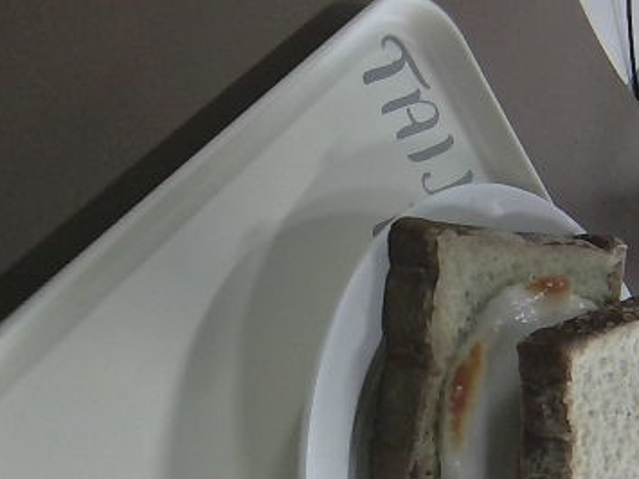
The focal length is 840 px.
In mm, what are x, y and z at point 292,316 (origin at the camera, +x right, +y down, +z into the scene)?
(-9, 25, 271)

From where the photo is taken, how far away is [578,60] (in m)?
0.425

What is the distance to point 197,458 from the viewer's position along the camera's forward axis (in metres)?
0.236

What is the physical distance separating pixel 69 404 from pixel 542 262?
0.522 feet

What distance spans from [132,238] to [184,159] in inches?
1.32

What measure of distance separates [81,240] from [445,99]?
17.5cm

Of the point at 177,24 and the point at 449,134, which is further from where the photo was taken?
the point at 449,134

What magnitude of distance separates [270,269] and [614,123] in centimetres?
24.1

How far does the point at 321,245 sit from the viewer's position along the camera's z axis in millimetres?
285

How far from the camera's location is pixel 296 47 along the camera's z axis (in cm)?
29.6

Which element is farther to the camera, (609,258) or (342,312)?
(609,258)

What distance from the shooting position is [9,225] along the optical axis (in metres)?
0.212

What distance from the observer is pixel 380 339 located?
0.262 meters

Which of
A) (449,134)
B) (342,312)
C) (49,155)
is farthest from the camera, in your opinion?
(449,134)

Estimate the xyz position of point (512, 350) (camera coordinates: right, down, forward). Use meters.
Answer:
(0.059, 0.034, 0.265)

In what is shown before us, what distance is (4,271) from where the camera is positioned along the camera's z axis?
20.8cm

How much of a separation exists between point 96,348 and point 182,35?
0.338 feet

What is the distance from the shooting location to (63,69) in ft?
0.760

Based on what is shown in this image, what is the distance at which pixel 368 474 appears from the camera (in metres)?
0.260

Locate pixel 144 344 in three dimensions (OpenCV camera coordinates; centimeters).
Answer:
(-4.9, 3.0, 23.1)

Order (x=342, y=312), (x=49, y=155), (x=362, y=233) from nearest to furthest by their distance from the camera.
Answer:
(x=49, y=155) < (x=342, y=312) < (x=362, y=233)

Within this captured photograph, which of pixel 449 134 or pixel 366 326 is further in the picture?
pixel 449 134

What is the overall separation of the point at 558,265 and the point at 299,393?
97 mm
